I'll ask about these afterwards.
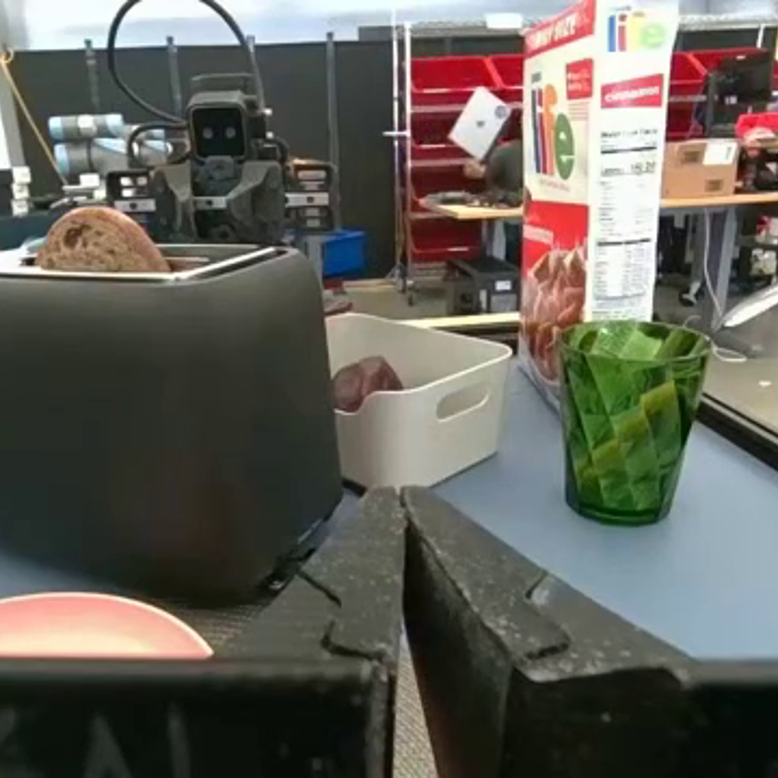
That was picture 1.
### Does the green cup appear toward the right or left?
Right

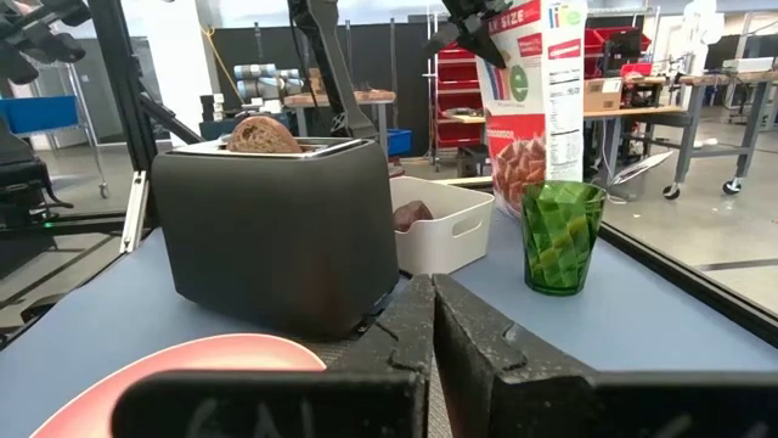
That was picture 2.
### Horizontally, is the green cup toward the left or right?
Right

